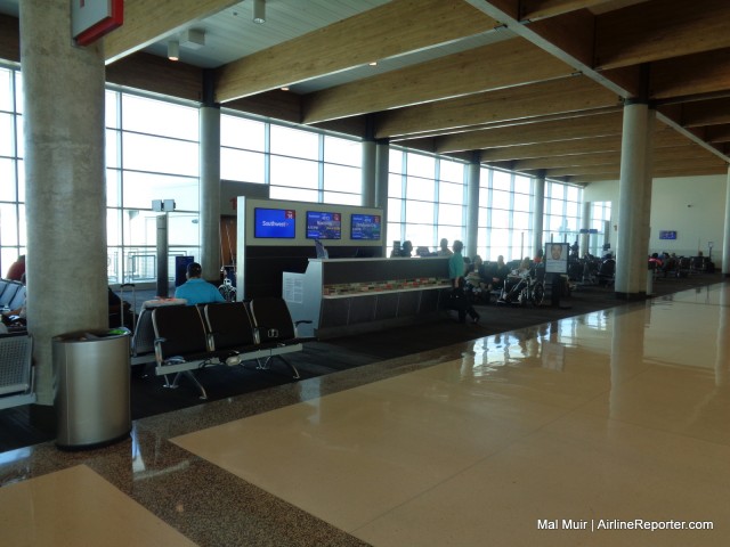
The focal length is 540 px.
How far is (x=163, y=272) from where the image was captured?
39.7 ft

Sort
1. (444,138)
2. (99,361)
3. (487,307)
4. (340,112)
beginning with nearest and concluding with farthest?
1. (99,361)
2. (487,307)
3. (340,112)
4. (444,138)

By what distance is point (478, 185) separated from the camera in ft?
90.9

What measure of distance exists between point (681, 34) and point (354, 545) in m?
12.4

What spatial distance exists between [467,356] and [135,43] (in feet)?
29.9

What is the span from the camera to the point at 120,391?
13.6 ft

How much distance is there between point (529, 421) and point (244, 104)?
15.3 meters

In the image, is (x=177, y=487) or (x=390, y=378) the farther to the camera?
(x=390, y=378)

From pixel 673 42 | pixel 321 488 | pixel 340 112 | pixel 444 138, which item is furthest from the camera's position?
pixel 444 138

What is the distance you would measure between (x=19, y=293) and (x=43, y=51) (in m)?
4.31

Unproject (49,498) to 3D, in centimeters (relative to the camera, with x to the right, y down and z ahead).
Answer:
(-189, 135, 322)

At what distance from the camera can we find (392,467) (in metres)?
3.69

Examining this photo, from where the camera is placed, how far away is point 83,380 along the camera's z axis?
12.9 feet

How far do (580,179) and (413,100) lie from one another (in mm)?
27622

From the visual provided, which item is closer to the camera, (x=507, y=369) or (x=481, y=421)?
(x=481, y=421)

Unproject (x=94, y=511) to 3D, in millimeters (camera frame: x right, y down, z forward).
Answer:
(-1553, 1363, 3074)

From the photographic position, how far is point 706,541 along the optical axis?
282 cm

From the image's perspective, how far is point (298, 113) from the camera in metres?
18.8

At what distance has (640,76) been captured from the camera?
48.7 ft

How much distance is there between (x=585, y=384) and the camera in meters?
5.98

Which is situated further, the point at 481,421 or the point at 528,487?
the point at 481,421

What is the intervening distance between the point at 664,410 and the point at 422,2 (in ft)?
29.3

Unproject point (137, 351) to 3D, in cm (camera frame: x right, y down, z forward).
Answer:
(-250, 86, 590)
